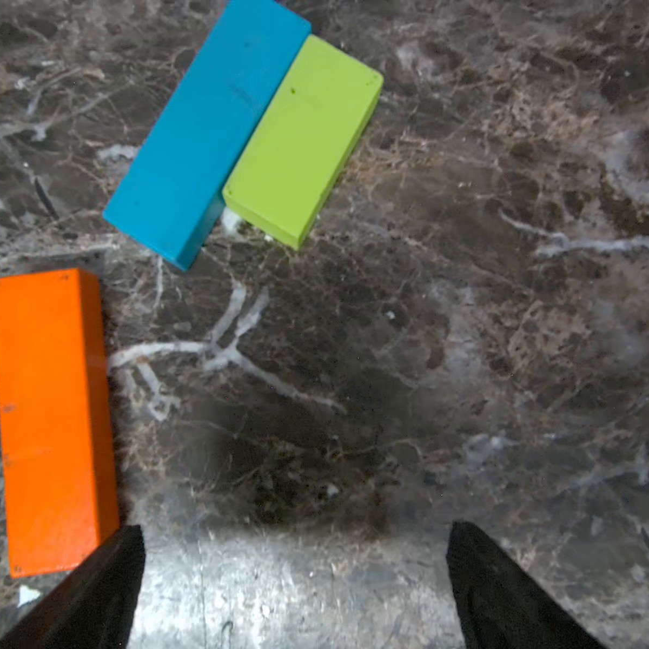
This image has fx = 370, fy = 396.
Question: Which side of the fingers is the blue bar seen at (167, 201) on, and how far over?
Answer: left by 4.2 centimetres

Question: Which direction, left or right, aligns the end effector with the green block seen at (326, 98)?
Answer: right

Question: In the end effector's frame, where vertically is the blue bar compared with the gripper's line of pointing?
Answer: up by 7.0 centimetres

